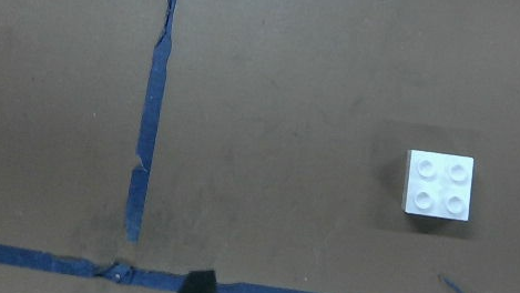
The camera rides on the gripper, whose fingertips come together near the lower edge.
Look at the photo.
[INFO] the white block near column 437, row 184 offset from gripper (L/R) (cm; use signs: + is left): -4.0
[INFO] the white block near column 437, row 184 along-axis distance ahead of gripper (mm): 100
